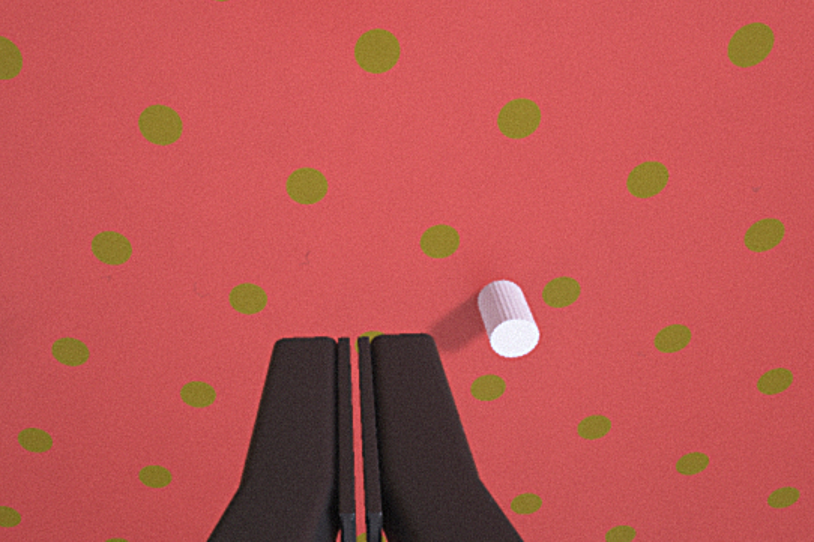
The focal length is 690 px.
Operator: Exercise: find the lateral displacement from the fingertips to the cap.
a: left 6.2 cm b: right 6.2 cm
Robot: b: right 6.2 cm
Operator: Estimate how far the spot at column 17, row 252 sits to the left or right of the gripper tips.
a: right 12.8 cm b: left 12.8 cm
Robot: b: left 12.8 cm
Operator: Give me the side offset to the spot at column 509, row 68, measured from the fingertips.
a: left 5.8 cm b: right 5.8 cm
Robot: b: right 5.8 cm
